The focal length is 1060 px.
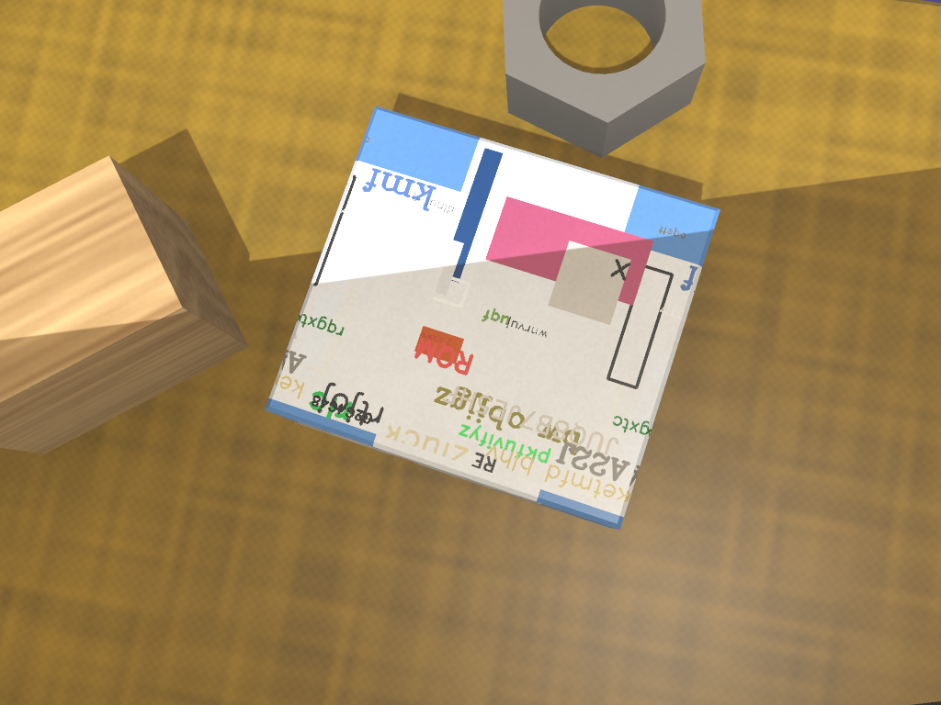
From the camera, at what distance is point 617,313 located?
0.612 ft

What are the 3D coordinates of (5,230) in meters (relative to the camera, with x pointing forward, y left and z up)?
(0.184, 0.081, 0.021)

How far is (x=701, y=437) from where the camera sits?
0.212m

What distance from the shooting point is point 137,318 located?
7.09 inches

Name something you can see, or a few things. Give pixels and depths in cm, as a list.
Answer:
- box [495, 316]: 18.8 cm

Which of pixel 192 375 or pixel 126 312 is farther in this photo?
pixel 192 375

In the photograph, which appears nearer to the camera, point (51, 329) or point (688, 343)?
point (51, 329)

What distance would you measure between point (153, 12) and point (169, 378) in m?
0.084

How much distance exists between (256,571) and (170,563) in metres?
0.018

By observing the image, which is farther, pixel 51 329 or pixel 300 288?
pixel 300 288

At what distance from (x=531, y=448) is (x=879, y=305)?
0.272ft

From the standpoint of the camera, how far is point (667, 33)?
0.205m

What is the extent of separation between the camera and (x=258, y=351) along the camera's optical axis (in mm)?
221

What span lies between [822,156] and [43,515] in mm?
178

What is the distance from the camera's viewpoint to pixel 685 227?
0.188 m

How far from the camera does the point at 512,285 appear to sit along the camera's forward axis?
0.189 meters

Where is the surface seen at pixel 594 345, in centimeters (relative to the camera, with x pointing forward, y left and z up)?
(18.6, -2.2, 0.1)

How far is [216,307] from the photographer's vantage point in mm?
209
